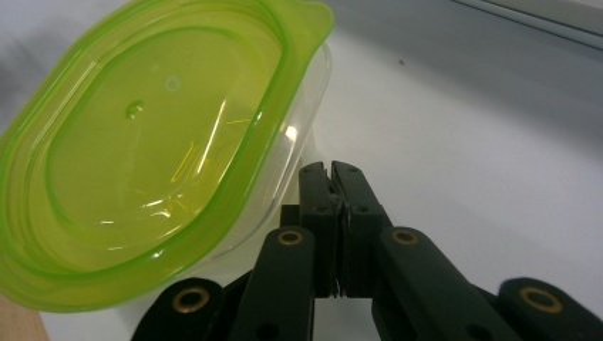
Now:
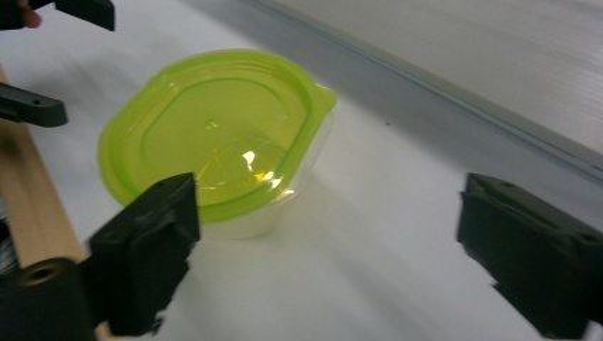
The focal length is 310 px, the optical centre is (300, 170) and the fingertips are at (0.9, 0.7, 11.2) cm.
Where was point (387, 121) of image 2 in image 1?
[400, 59]
